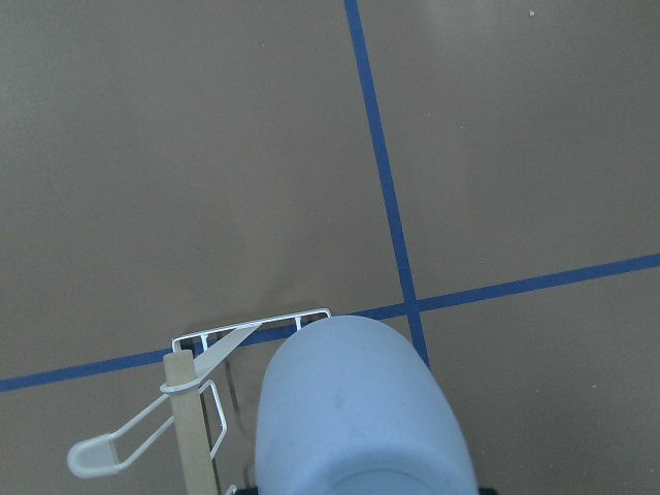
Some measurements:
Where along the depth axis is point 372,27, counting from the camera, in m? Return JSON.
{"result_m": 0.393}
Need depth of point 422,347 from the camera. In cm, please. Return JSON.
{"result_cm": 39.7}
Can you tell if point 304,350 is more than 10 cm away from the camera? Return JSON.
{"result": true}
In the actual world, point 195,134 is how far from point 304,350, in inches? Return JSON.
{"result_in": 10.9}
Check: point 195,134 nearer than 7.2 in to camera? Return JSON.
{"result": false}
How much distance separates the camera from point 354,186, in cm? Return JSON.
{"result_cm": 39.6}
